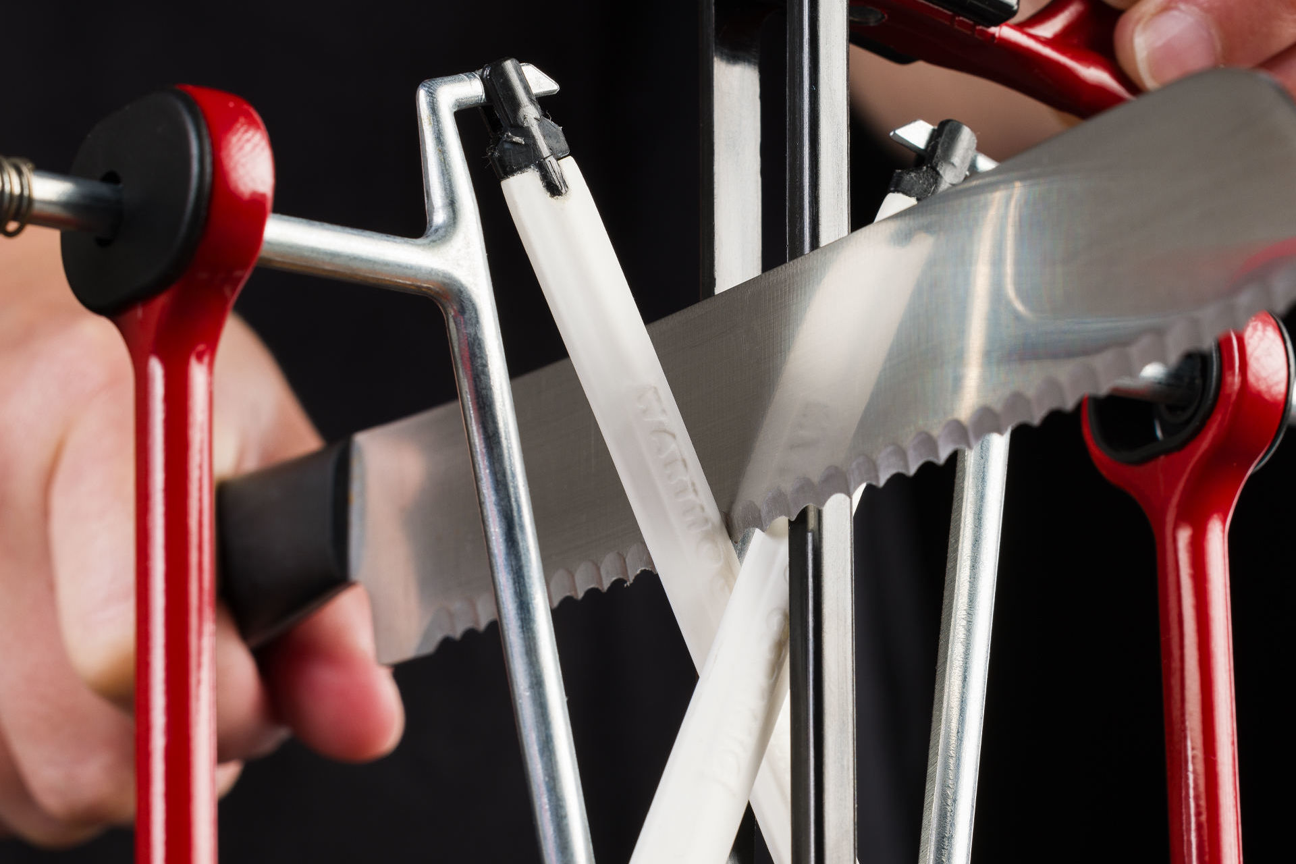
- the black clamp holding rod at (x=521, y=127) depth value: 19 cm
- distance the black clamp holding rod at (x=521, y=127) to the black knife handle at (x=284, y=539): 8 cm
